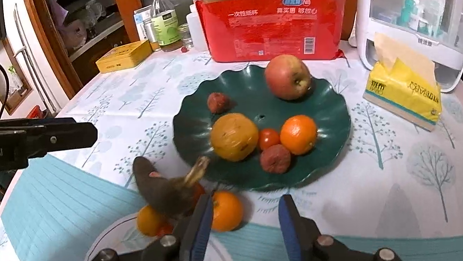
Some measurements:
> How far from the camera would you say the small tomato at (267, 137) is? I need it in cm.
24.4 centimeters
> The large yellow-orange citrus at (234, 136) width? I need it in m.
0.054 meters
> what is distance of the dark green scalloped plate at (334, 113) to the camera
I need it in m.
0.277 meters
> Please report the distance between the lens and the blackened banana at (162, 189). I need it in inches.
7.1 inches
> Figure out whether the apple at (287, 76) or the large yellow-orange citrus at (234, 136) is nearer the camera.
The large yellow-orange citrus
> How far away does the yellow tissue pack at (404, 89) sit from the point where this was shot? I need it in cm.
24.8 centimeters
